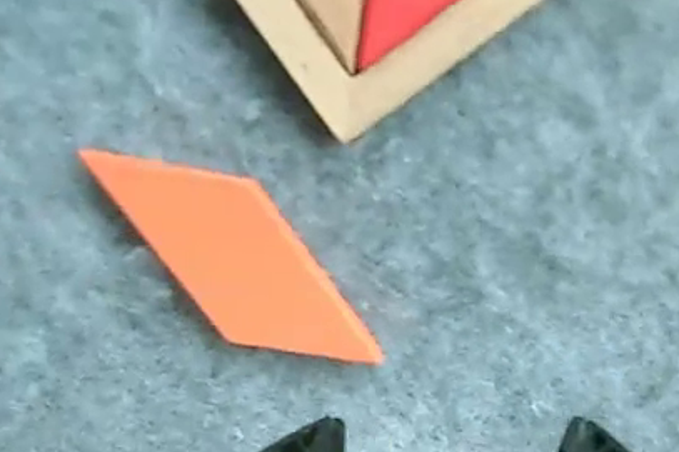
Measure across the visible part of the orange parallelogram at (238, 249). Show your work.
Actual size ≈ 2.6 cm
Endpoints: (185, 293), (282, 215)
Size in the image = sqrt((282 - 185)^2 + (293 - 215)^2) = 124 px
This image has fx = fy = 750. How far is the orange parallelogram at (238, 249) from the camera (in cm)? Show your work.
Depth = focal length * actual size / size in the image = 750 * 2.6 / 124 = 15.7 cm
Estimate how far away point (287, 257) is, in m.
0.16
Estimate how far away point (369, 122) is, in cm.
15.2
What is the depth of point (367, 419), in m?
0.17
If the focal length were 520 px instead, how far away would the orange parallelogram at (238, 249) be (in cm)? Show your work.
Depth = focal length * actual size / size in the image = 520 * 2.6 / 124 = 10.9 cm
